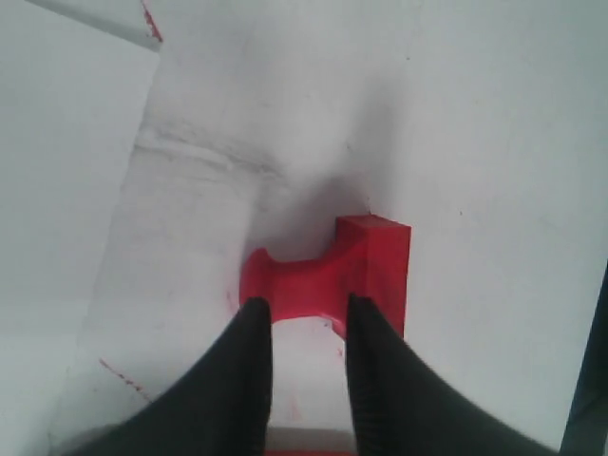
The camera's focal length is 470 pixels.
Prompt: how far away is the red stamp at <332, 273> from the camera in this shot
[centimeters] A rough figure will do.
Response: That's 14 cm.

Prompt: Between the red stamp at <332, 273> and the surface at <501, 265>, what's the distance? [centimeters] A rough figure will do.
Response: Straight line: 11 cm.

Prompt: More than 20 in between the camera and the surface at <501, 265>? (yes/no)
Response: No.

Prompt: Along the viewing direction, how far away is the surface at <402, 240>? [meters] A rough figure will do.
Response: 0.15 m or so.

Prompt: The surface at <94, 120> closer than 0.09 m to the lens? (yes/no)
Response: No.

